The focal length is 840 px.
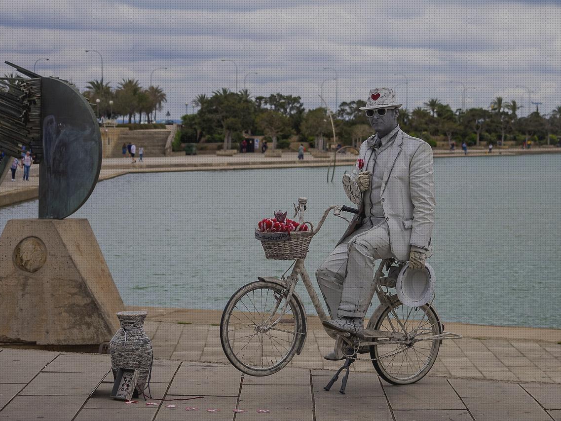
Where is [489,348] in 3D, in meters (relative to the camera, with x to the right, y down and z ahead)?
(1.78, 1.18, 7.20)

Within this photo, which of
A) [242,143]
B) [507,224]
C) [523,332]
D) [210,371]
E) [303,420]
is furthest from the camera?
[242,143]

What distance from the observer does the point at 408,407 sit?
5098 millimetres

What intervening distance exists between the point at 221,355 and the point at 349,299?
1990mm

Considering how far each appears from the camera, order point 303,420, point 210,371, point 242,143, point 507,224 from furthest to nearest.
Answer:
point 242,143, point 507,224, point 210,371, point 303,420

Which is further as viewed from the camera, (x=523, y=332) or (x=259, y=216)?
(x=259, y=216)

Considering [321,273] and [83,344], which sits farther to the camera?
[83,344]

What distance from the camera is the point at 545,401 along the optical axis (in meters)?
5.18

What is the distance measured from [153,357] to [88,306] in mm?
816

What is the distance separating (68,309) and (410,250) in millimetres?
3163

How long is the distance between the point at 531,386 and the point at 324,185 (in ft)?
112

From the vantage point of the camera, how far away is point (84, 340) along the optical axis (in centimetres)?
693

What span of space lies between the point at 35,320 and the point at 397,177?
11.2 ft

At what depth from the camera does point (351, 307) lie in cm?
518

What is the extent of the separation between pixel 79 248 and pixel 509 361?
12.0ft

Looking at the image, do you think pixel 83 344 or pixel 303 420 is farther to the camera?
pixel 83 344

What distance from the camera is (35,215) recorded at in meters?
22.9

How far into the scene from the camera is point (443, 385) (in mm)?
5641

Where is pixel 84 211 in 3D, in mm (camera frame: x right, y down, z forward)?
(-6012, 30, 25842)

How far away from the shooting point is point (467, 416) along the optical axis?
16.1ft

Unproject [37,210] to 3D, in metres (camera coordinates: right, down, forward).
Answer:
(-7.02, -0.01, 24.36)

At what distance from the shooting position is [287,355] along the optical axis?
5406 millimetres

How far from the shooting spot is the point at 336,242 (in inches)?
773
